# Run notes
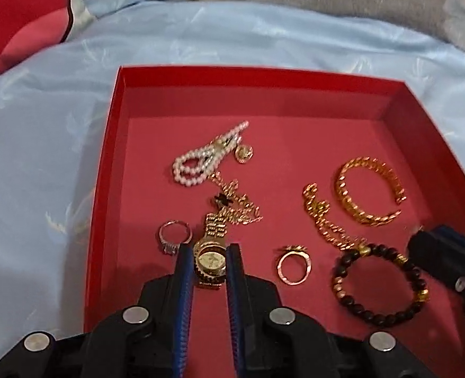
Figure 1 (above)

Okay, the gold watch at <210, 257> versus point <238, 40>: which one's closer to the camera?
the gold watch at <210, 257>

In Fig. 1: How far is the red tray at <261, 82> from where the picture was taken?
23.7 centimeters

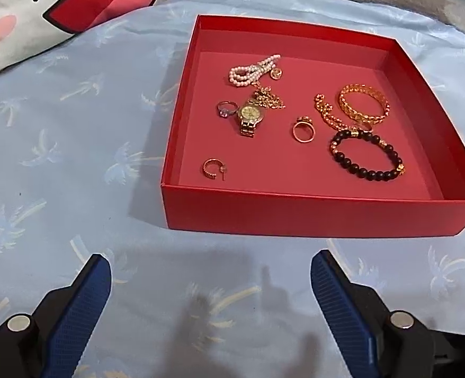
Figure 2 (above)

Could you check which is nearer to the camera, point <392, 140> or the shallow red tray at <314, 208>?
the shallow red tray at <314, 208>

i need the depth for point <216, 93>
30.9 centimeters

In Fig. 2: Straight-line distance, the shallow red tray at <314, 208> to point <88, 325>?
14.3 centimeters

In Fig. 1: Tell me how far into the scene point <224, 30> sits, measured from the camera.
31.3 centimeters

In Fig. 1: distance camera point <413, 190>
24.0 centimeters

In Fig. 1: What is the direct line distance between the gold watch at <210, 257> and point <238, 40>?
22.3 centimeters

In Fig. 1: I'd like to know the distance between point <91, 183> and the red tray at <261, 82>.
14.4 centimeters

